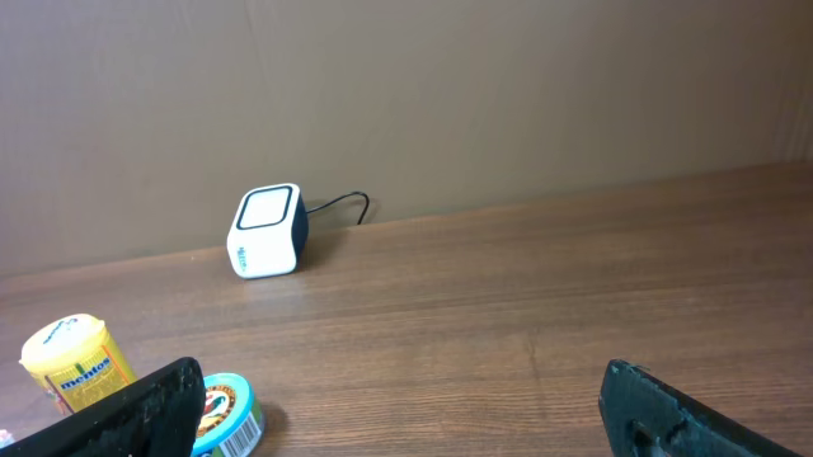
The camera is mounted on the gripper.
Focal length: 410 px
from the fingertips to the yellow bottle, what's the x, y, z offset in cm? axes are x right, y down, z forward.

(-25.3, 7.0, 22.0)

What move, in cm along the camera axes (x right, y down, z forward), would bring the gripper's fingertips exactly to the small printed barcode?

(-11.1, 11.1, 20.4)

